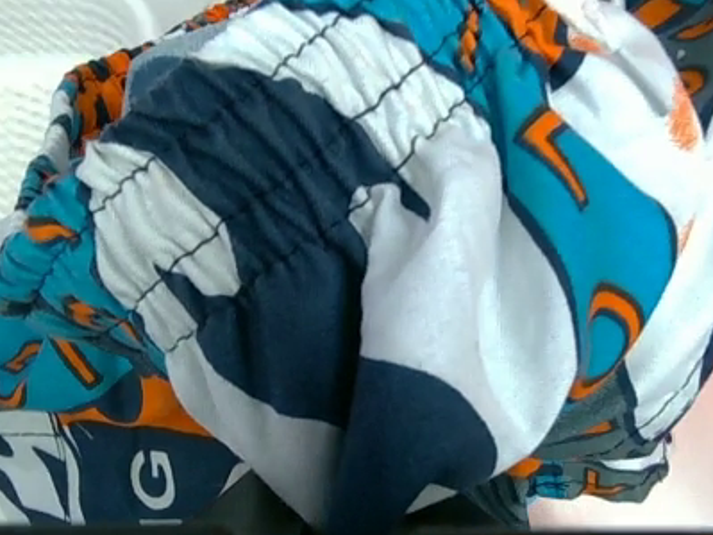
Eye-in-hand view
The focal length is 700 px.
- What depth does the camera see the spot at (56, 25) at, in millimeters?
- 511 mm
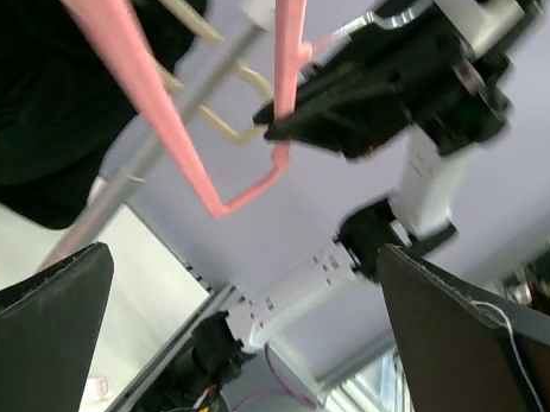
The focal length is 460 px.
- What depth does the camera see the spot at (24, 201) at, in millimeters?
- 704 mm
